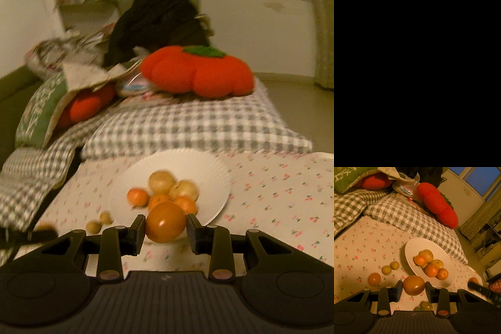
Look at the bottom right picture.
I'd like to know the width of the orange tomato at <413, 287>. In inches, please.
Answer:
1.3 in.
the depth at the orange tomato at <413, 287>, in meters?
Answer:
0.139 m.
